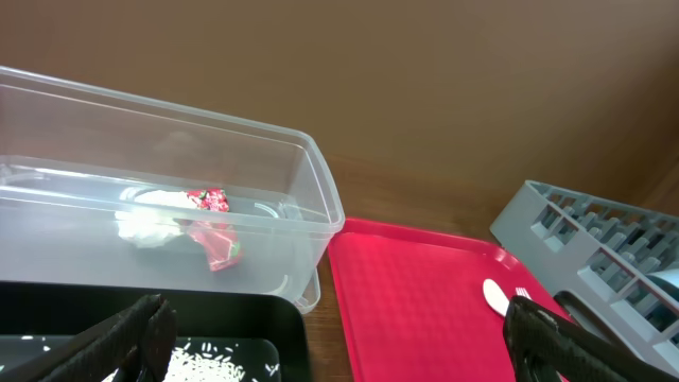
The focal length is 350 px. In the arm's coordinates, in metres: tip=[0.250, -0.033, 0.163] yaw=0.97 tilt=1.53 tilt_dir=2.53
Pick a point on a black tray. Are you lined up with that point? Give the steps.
Black tray: pixel (46, 309)
Going straight down, the gripper lands: below the picture
Gap right in the picture ≈ -0.148 m
Gap up in the picture ≈ 0.087 m
Picture right, in the arm's axes = (cos(yaw), sin(yaw)) = (cos(0.97), sin(0.97)) = (0.565, 0.825)
Picture up, in the arm's axes = (-sin(yaw), cos(yaw)) = (-0.825, 0.565)
Move = gap right × picture right + gap up × picture up = -0.148 × (0.565, 0.825) + 0.087 × (-0.825, 0.565) = (-0.155, -0.073) m
Target = tip + move = (0.250, -0.033) + (-0.155, -0.073) = (0.095, -0.106) m
Distance to move = √((-0.155)² + (-0.073)²) = 0.171 m
Lined up (within 0.02 m)? 0.171 ≥ 0.02, so no
